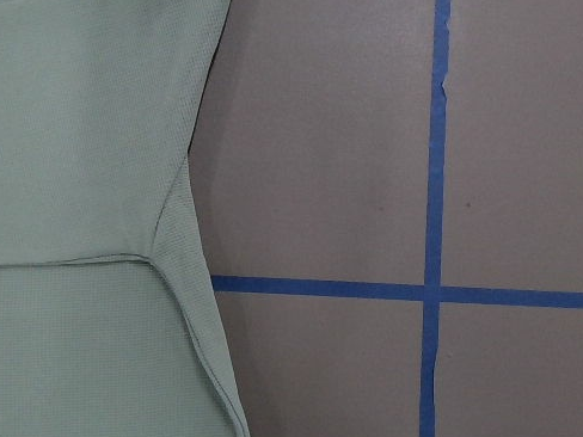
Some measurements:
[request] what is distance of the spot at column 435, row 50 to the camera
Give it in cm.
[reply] Approximately 35.7 centimetres.
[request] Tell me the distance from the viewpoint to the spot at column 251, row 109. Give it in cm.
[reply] 35.8 centimetres from the camera.
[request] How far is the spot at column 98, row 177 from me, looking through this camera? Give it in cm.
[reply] That's 35.4 centimetres.
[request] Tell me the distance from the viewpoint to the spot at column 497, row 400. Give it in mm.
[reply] I'd estimate 342 millimetres.
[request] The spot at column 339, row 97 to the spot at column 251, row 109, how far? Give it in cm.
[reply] roughly 5.8 centimetres
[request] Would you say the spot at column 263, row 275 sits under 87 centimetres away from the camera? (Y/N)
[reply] Y
